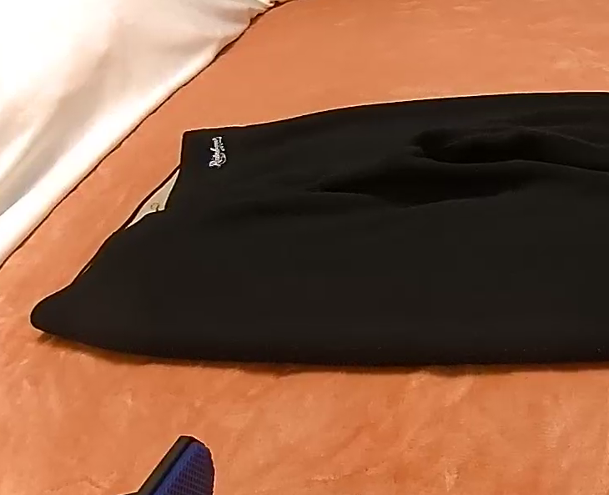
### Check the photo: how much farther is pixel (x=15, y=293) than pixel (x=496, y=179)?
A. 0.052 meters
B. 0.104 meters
B.

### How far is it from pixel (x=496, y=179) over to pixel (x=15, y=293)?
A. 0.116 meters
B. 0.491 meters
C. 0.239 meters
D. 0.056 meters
B.

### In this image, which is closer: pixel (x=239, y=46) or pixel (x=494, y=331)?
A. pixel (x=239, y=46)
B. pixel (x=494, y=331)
B.

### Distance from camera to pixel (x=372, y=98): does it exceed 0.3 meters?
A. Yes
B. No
A.

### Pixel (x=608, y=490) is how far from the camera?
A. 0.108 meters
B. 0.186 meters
B.

